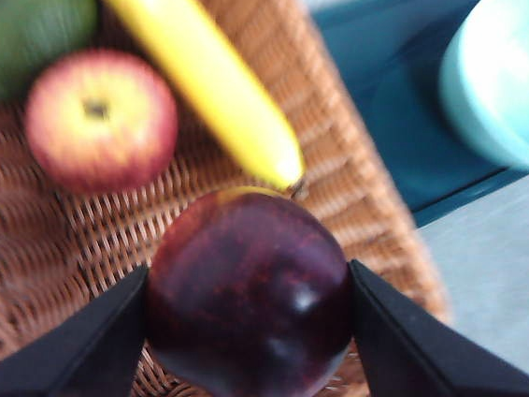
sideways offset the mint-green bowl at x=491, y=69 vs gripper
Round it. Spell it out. right seventeen centimetres
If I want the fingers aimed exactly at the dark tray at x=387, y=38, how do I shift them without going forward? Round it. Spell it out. right ten centimetres, up five centimetres
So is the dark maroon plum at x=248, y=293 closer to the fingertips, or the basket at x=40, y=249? the dark maroon plum
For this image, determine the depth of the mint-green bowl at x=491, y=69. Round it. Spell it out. thirty-one centimetres
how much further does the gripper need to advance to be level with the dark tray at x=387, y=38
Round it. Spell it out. twenty-one centimetres
